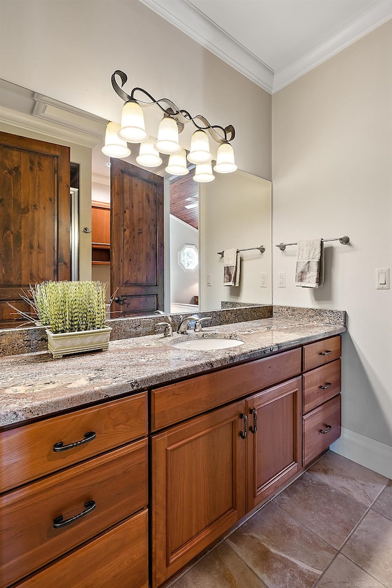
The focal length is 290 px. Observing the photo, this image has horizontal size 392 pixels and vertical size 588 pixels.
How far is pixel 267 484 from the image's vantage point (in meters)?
1.35

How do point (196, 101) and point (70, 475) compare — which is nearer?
point (70, 475)

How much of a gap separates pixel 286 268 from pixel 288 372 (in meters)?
0.96

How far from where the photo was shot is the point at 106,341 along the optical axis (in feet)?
3.97

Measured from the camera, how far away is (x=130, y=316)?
5.06ft

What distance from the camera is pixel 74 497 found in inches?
30.3

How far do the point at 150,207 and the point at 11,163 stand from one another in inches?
26.2

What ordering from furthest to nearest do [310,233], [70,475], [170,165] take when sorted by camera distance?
[310,233] → [170,165] → [70,475]

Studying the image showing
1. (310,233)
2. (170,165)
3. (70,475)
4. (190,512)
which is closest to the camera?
(70,475)

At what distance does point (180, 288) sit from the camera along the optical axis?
1.79 meters

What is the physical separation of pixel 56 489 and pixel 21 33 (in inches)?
66.0

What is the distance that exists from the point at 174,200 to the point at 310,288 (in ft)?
3.60

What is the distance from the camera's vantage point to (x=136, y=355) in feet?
3.78

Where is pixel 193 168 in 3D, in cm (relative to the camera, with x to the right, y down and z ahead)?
(-1, -76, 179)

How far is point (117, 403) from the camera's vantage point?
33.3 inches

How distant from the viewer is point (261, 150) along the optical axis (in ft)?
7.21

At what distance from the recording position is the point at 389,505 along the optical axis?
1.46m

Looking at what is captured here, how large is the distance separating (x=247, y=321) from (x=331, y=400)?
71 cm

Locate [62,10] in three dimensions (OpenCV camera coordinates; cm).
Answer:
(-59, -126, 130)

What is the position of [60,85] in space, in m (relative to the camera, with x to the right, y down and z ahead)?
(-0.60, -0.93, 1.31)

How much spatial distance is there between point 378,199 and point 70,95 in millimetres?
1699

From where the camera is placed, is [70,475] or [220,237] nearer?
[70,475]

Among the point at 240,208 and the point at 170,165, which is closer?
the point at 170,165
